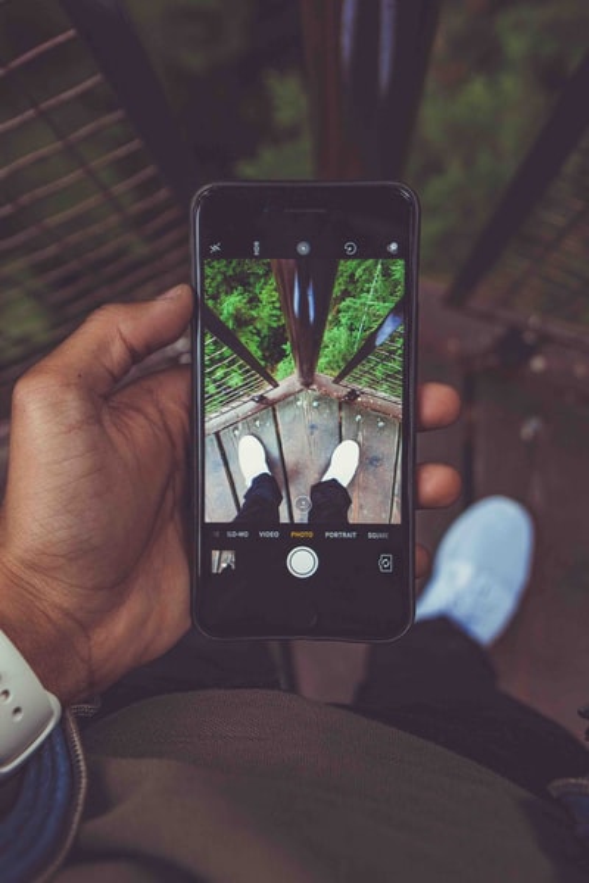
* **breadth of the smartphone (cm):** 8
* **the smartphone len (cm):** 16
